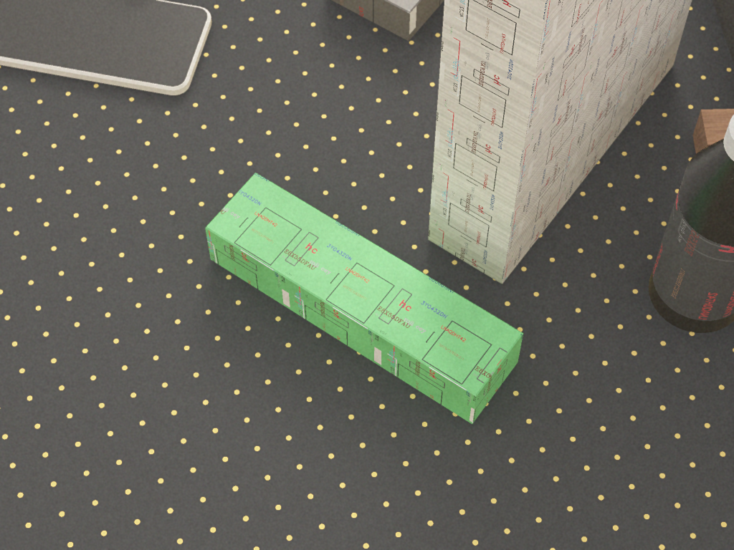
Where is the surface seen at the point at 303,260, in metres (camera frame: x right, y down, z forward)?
(-0.036, -0.008, 0.830)

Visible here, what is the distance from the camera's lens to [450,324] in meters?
0.809

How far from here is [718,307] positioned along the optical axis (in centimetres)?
82.2

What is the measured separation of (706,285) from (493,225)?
4.83 inches

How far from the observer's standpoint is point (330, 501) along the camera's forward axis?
79.4 centimetres

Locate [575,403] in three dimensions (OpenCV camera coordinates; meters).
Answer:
(0.119, 0.073, 0.825)

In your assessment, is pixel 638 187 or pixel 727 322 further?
pixel 638 187

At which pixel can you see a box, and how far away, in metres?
(365, 296), 0.818 metres

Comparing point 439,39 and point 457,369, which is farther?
point 439,39

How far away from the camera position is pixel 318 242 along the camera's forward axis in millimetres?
836

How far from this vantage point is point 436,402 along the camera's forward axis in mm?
825

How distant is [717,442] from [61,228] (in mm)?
410

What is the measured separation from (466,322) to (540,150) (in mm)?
106

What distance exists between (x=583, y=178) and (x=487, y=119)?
0.561 feet

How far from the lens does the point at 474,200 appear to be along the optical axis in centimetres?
81.3

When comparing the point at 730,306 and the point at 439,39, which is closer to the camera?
the point at 730,306

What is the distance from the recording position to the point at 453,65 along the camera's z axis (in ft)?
2.393

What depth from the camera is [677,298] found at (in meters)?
0.828
